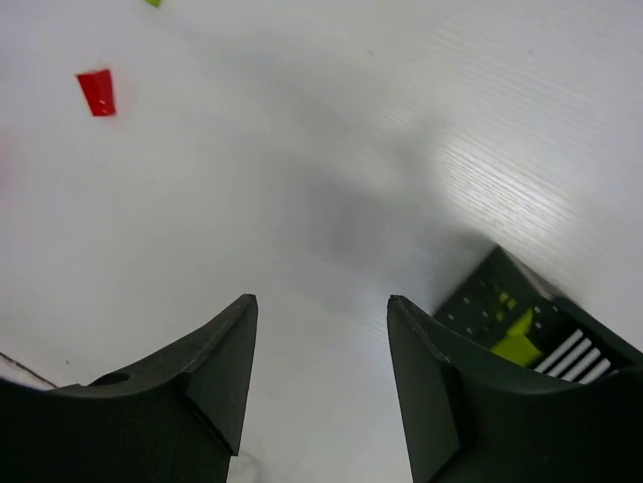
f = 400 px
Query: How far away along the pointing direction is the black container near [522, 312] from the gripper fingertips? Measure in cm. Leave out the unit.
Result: 2.2
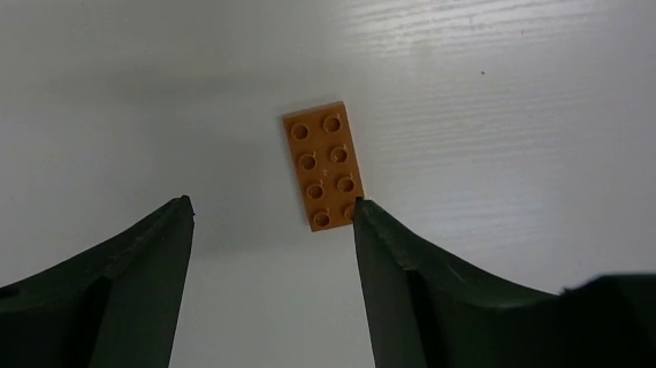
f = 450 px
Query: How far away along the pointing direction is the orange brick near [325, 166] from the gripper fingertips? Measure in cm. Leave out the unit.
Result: 6.1
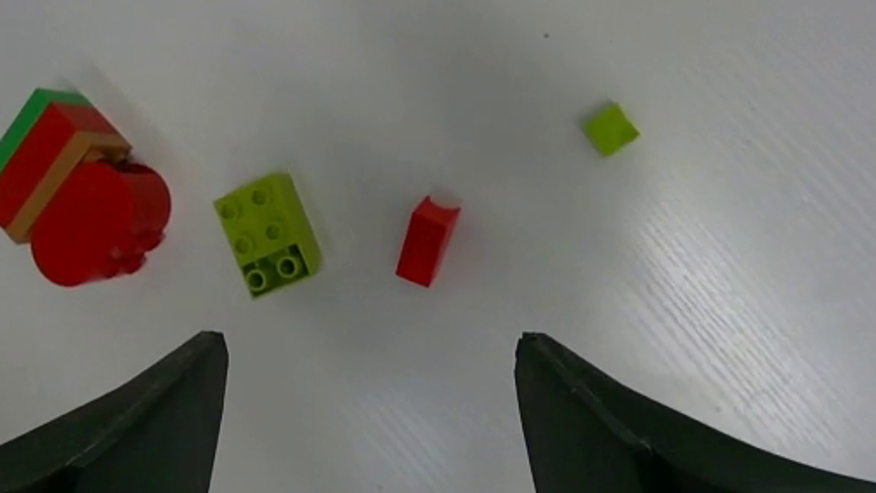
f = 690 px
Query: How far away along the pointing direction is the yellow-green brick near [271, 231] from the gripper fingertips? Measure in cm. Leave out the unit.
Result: 11.8
